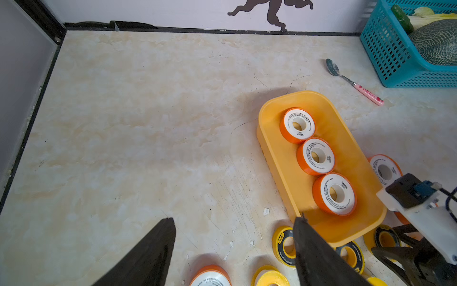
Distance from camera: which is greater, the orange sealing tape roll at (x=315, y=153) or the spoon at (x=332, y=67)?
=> the spoon
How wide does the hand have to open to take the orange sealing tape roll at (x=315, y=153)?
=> about 7.2 centimetres
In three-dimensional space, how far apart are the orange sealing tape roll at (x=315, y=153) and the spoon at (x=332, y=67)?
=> about 24.4 centimetres
